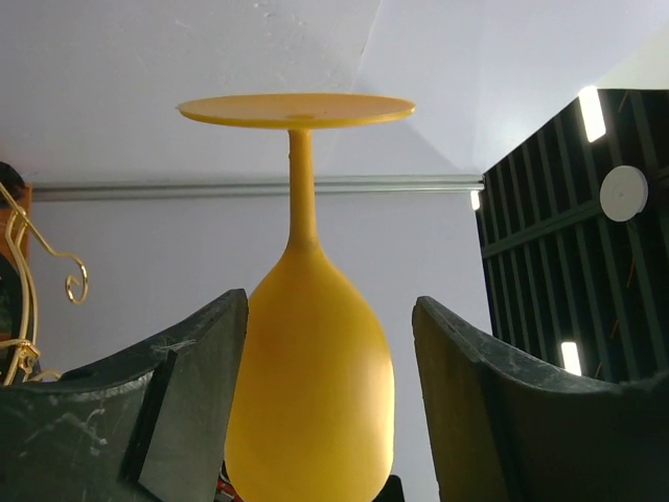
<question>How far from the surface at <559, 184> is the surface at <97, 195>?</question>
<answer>251 cm.</answer>
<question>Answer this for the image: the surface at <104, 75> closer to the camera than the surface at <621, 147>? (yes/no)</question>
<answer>Yes.</answer>
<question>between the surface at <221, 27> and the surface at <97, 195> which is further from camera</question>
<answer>The surface at <97, 195>.</answer>
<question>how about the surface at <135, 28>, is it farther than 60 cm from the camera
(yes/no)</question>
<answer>No.</answer>
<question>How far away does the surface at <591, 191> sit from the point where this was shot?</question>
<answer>233 cm.</answer>
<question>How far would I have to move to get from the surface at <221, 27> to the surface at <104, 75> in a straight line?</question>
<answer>16 cm.</answer>
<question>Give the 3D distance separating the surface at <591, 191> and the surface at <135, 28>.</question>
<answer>256 cm.</answer>
